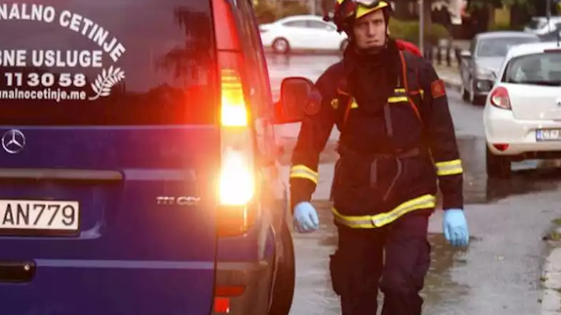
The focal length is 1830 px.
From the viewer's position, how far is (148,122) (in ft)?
21.4

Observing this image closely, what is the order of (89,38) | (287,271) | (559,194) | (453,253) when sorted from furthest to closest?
(559,194) > (453,253) > (287,271) > (89,38)

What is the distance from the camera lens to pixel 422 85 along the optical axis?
7.37 m

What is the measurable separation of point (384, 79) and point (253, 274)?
1163 millimetres

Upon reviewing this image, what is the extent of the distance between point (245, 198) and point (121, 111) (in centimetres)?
54

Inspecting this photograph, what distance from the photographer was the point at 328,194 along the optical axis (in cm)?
1734

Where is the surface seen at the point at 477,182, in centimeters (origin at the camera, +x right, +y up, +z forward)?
(206, -27, 1915)

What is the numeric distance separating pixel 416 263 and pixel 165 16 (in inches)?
61.5

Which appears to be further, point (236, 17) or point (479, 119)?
point (479, 119)

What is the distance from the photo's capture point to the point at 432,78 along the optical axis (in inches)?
292

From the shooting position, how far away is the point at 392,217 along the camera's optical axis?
7322 millimetres

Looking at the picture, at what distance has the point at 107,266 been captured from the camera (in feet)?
21.4

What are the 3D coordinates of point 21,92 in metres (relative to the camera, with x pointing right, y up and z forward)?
(-0.92, 0.23, 6.53)

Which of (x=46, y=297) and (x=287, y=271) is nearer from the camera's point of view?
(x=46, y=297)

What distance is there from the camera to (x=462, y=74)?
38186mm

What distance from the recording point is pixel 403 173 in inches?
287

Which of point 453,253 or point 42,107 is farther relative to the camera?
point 453,253

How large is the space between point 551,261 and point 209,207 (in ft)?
21.0

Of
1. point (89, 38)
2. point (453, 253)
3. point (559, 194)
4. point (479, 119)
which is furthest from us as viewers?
point (479, 119)

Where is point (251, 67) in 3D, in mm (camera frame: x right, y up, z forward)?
(-110, 344, 6981)

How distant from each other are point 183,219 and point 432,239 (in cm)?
742

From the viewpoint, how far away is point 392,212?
7.32 metres

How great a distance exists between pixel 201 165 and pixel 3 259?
78cm
